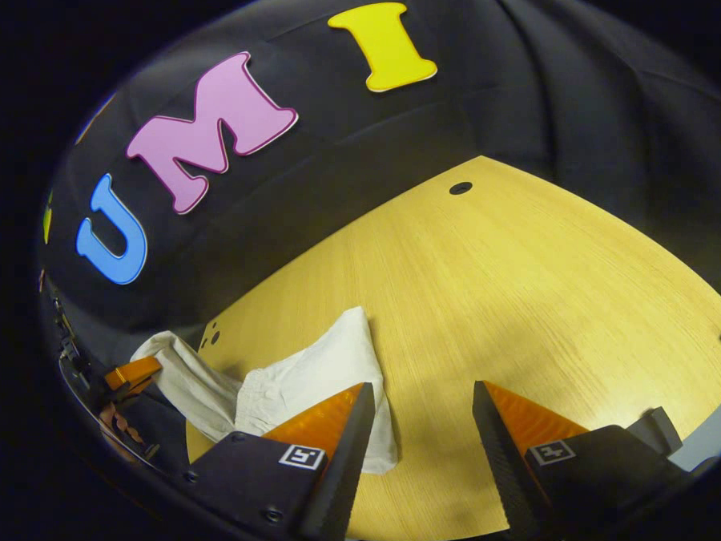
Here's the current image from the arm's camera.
1. Need to know the nearer one: the spot at pixel [452, 248] or the spot at pixel [372, 257].
The spot at pixel [452, 248].
2. Find the distance between the spot at pixel [405, 288] and the camera. I need it in inches.
Roughly 16.6 inches.
3. Say the depth of the spot at pixel [251, 341]. I need it in inches.
Roughly 22.9 inches.
4. Which is further into the scene, the spot at pixel [383, 220] or the spot at pixel [446, 385]?
The spot at pixel [383, 220].
5. So how far away from us is the spot at pixel [537, 159] in this picture? I need it in inches.
Roughly 21.8 inches.
6. How long would a straight line from the spot at pixel [383, 220] to the spot at pixel [251, 341] be? I need it in inches.
Roughly 19.0 inches.
